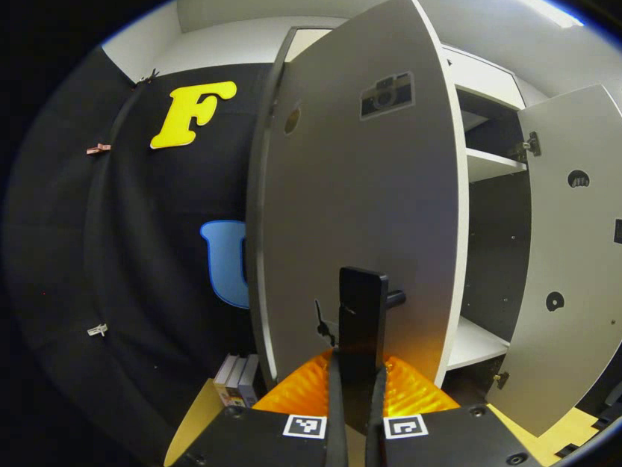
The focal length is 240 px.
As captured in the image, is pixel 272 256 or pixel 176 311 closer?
pixel 272 256

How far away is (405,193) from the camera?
0.13 m

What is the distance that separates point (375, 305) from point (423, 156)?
3.64 inches

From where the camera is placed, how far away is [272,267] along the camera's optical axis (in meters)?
0.29

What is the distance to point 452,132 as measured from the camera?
9.7cm

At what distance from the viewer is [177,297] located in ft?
2.35

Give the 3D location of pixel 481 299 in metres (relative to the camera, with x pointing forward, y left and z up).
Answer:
(0.501, -0.444, -0.198)

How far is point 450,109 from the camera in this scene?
0.318ft

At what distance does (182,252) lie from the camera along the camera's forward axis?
2.345ft

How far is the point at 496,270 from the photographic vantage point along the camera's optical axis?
17.76 inches

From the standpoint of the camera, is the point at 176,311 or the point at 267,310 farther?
the point at 176,311

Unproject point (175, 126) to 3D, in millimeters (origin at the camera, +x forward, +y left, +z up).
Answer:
(674, 504, 422)

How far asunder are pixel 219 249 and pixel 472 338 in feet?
2.54

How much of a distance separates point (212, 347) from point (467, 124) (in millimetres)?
1165

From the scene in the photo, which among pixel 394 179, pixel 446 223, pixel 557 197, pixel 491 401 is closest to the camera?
pixel 446 223

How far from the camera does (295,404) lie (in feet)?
0.24

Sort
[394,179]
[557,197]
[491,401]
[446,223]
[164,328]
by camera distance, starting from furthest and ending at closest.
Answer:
[164,328] > [491,401] > [557,197] > [394,179] > [446,223]

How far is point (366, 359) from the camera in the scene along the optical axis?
0.10m

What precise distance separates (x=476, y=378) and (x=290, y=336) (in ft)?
1.89

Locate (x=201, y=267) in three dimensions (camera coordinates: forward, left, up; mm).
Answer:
(730, 362, -119)

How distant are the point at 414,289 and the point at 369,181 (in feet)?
0.27

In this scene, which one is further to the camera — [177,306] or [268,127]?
[177,306]

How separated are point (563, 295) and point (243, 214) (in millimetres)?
834
